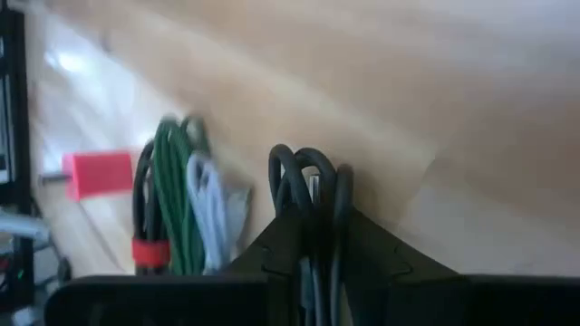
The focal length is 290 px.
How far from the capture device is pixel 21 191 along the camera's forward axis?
497 millimetres

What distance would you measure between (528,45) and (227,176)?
4.65 inches

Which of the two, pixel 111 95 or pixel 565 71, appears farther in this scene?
pixel 111 95

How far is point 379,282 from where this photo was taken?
6.5 cm

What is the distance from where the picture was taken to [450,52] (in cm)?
8.0

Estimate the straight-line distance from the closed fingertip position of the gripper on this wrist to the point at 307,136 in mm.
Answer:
30

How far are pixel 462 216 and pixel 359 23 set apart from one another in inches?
2.62

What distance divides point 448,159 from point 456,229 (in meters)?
0.020

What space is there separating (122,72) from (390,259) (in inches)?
8.17

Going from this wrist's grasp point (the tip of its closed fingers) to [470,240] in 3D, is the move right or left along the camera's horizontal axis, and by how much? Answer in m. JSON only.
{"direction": "right", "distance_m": 0.039}

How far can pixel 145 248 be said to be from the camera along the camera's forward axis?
0.174m

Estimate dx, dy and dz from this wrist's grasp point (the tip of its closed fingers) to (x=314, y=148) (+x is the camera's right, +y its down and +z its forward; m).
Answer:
(-0.002, -0.025, 0.000)

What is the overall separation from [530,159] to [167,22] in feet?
0.564

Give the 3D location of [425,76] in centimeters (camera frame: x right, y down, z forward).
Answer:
(3.8, -2.5, 8.4)

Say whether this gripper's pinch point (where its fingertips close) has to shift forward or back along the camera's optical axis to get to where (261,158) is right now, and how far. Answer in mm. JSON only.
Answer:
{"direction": "forward", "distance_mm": 18}

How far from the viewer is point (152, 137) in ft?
0.605

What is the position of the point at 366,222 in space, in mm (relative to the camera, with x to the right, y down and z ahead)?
(23, 17, 88)

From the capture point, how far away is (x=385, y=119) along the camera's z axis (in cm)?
9.2

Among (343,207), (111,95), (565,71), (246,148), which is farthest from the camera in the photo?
(111,95)

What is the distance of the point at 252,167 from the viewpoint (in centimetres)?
13.1

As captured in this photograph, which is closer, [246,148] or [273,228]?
[273,228]

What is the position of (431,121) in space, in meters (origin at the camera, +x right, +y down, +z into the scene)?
(0.040, -0.012, 0.084)

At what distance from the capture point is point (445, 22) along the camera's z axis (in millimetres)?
80

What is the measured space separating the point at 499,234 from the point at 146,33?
19.7 centimetres

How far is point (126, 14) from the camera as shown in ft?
0.610

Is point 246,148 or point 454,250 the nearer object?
point 454,250

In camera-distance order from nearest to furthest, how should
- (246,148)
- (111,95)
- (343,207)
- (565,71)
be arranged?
1. (565,71)
2. (343,207)
3. (246,148)
4. (111,95)
